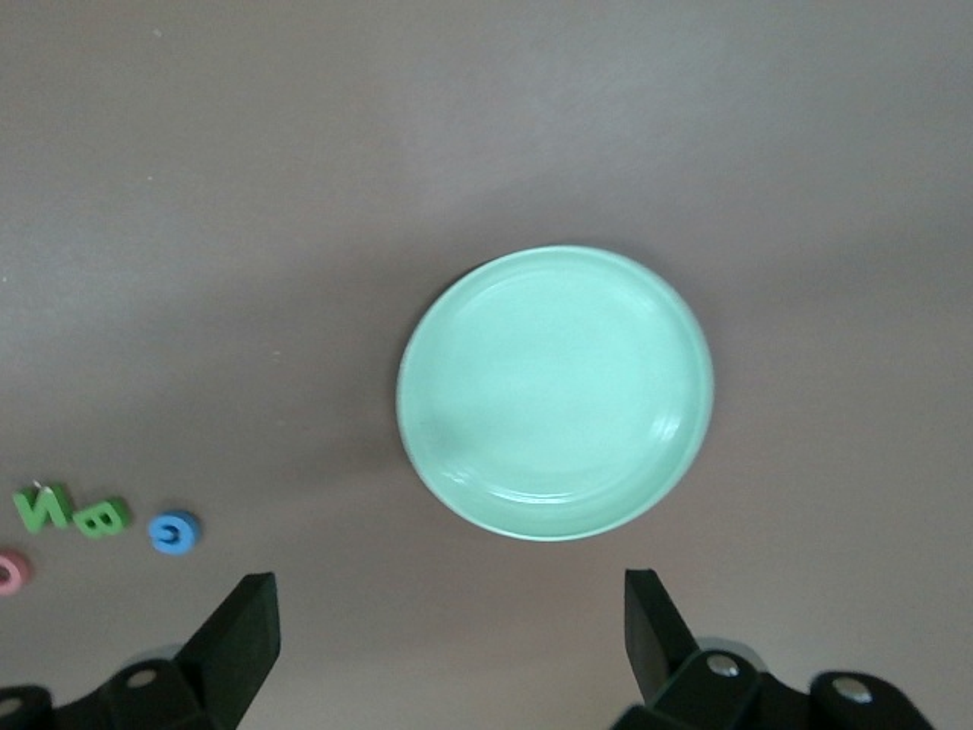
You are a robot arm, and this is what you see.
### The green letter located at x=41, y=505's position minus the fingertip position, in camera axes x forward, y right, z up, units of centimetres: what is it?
24.4, -30.3, -3.7

